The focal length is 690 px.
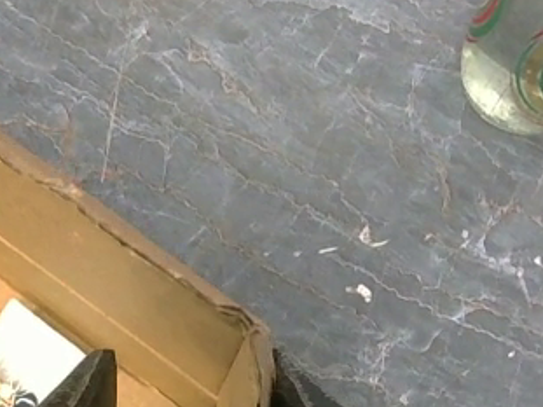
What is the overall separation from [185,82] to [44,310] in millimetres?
125

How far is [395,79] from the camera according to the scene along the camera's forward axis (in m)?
0.33

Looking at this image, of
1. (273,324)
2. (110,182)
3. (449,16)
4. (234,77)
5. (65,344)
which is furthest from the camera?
(449,16)

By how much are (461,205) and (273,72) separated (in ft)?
0.34

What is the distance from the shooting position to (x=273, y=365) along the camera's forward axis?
0.434ft

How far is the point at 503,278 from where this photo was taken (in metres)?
0.29

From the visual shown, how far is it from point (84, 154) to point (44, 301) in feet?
0.25

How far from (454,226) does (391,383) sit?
0.07 metres

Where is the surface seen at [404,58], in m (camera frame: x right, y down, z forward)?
(0.060, -0.066, 0.334)

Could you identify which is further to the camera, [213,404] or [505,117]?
[505,117]

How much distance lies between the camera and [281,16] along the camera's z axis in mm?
339

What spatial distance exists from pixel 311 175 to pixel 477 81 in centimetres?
8.0

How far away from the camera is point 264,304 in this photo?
28.1 centimetres

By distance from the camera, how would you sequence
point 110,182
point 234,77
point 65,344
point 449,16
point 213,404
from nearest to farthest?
point 213,404, point 65,344, point 110,182, point 234,77, point 449,16

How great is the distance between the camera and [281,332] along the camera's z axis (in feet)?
0.91

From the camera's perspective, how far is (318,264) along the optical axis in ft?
0.95

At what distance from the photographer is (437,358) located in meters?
0.28

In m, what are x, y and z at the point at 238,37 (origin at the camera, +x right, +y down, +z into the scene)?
(-0.016, -0.077, 0.333)

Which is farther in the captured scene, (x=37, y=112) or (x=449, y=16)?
(x=449, y=16)

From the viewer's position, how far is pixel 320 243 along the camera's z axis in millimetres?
293

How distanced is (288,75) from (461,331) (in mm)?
137

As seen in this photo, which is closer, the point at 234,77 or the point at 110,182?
the point at 110,182

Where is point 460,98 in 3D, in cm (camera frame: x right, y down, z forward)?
(8.4, -4.6, 32.7)
